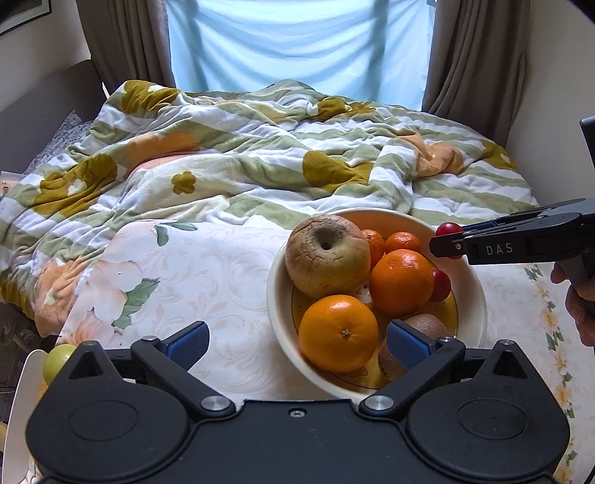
- the spot at pixel [163, 235] depth (from camera): 309 millimetres
- nearer to lens (the floral cloth located at [208, 268] / the spot at pixel [188, 170]): the floral cloth located at [208, 268]
- the spot at pixel [121, 354] camera range: 84 millimetres
- distance camera to the spot at pixel [511, 387]: 55 millimetres
- depth reading for the striped quilt located at [260, 156]: 670 millimetres
